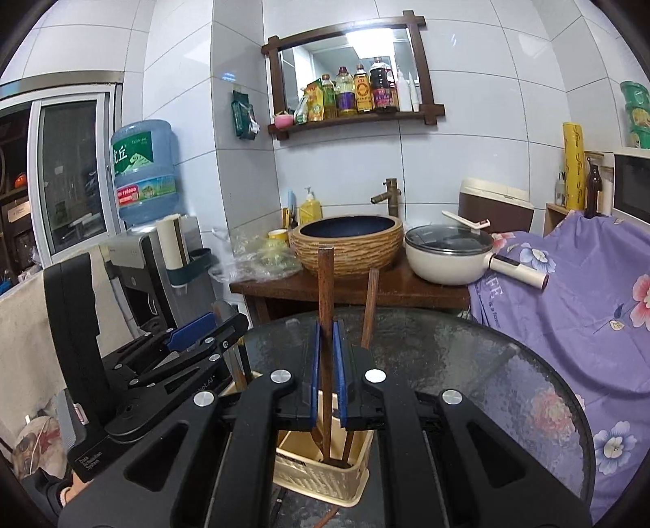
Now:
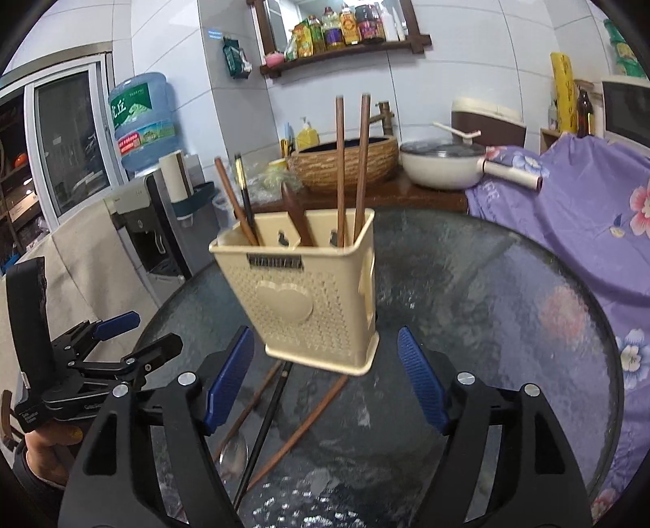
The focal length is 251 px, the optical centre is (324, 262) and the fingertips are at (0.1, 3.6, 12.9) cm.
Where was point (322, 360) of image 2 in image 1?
[314, 492]
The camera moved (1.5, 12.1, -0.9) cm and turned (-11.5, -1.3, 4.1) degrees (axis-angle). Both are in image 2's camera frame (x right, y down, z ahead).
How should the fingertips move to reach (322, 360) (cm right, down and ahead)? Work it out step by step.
In image 1: (314, 492)
Lens distortion: too large to triangulate
Estimated depth ≈ 25.9 cm
Right of the camera ≈ -0.2 cm
Down from the camera ≈ 10.8 cm
From the fingertips = (right, down, depth) - fingertips = (-0.2, 10.8, 25.9) - (0.1, 3.6, 12.9) = (-0.3, 7.2, 13.0) cm
Between the fingers? no
